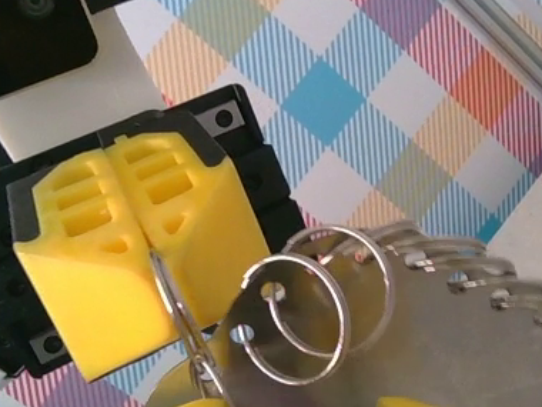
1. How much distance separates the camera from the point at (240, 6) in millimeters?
747 mm
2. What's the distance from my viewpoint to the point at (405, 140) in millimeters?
800 mm
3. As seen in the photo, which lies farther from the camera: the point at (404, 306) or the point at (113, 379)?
the point at (113, 379)
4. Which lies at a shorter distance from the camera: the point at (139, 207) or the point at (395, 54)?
the point at (139, 207)
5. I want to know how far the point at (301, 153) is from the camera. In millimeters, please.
776 mm
